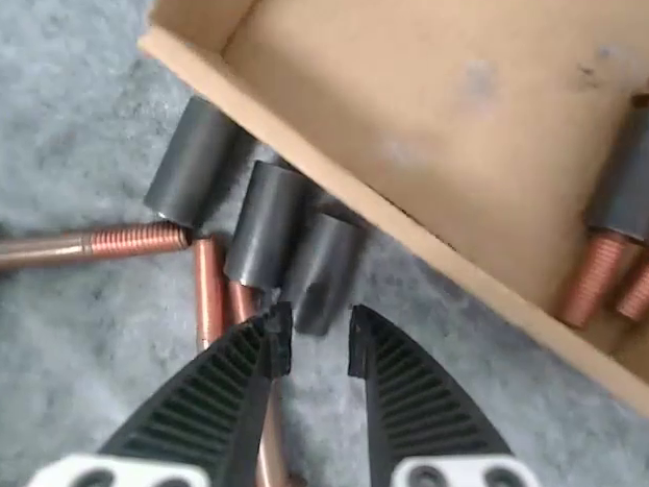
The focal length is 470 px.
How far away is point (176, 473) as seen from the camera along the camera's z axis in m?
0.077

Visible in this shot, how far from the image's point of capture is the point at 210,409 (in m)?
0.092

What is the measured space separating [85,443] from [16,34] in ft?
0.462

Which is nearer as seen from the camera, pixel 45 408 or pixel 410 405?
pixel 410 405

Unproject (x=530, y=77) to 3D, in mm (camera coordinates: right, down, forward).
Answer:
(65, -52, 148)

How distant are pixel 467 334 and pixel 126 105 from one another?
0.137 m

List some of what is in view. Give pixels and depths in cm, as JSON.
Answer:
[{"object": "cardboard box", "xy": [430, 97], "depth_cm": 14.9}]

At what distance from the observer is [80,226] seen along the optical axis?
16.1 cm

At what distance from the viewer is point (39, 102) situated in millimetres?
163

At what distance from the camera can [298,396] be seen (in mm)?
152

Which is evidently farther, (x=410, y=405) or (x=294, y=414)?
(x=294, y=414)

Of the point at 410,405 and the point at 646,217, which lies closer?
the point at 410,405

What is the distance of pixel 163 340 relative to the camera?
154 millimetres

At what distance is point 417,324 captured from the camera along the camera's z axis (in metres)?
0.149

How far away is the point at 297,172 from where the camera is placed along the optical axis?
5.59 inches

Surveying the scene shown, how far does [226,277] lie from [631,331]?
0.127 m

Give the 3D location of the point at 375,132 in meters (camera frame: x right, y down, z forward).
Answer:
(0.016, -0.035, 0.149)

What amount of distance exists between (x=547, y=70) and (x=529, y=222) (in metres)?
0.049
